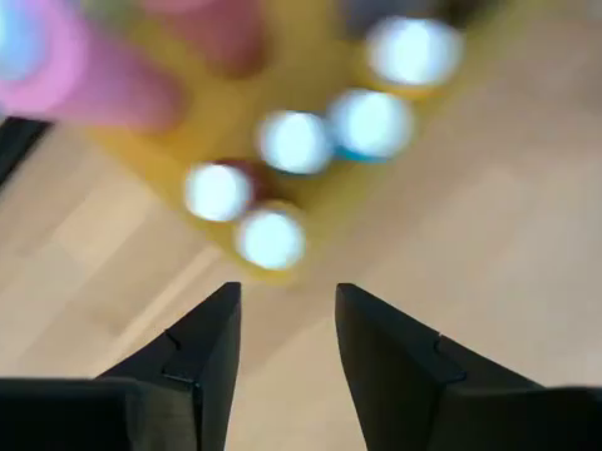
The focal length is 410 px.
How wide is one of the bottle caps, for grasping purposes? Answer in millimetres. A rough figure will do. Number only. 32
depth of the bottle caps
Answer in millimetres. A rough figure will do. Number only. 187
